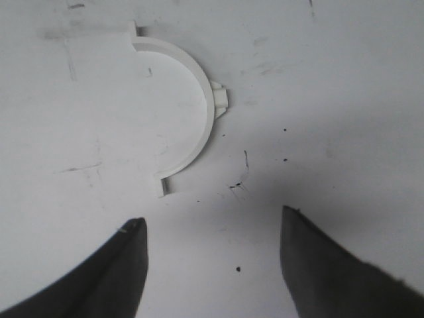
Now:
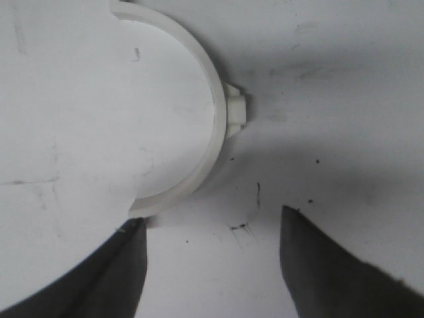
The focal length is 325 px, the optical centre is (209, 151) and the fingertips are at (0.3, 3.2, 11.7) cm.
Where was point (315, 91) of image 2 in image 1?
[274, 82]
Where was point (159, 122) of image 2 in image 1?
[168, 115]
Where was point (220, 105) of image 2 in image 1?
[210, 97]
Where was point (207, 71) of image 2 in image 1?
[198, 76]
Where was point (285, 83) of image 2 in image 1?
[252, 78]
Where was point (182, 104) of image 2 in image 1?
[183, 101]
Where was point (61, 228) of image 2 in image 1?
[104, 201]
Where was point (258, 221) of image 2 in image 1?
[249, 179]
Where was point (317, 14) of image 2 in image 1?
[266, 32]
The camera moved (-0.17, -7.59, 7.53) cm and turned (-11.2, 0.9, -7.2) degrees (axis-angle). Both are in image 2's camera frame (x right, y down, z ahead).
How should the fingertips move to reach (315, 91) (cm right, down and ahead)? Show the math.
In image 1: (274, 82)
Lens distortion: small
With the camera's turn undone = (274, 82) rotated by (11.2, -0.9, 7.2) degrees = (285, 22)
Shift in y = 22 - 91 = -69 px
Pixels from centre = 22 - 151 = -129 px
Depth = (focal length * move down - pixels from centre * move ahead) / shift = (325 * (-7.59) - (-129) * 7.53) / (-69) = (-2466.75 - (-971.37)) / (-69) = -1495.38 / (-69) = 21.7 cm
Right of the camera = (x - centre x) * depth / focal length = (315 - 209) * 21.7 / 325 = 7.1 cm
Down from the camera = (y - centre y) * depth / focal length = (91 - 151) * 21.7 / 325 = -4.0 cm
From the fingertips = (right, down, depth) - fingertips = (7.1, -4.0, 21.7) - (0.3, 3.2, 11.7) = (6.8, -7.2, 10.0) cm
Between the fingers? no
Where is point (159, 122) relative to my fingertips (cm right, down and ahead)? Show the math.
In image 1: (168, 115)
Lens distortion: small
With the camera's turn undone = (168, 115) rotated by (11.2, -0.9, 7.2) degrees = (170, 43)
Shift in y = 43 - 122 = -79 px
Pixels from centre = 43 - 151 = -108 px
Depth = (focal length * move down - pixels from centre * move ahead) / shift = (325 * (-7.59) - (-108) * 7.53) / (-79) = (-2466.75 - (-813.24)) / (-79) = -1653.51 / (-79) = 20.9 cm
Right of the camera = (x - centre x) * depth / focal length = (159 - 209) * 20.9 / 325 = -3.2 cm
Down from the camera = (y - centre y) * depth / focal length = (122 - 151) * 20.9 / 325 = -1.9 cm
From the fingertips = (right, down, depth) - fingertips = (-3.2, -1.9, 20.9) - (0.3, 3.2, 11.7) = (-3.5, -5.1, 9.2) cm
Between the fingers? no
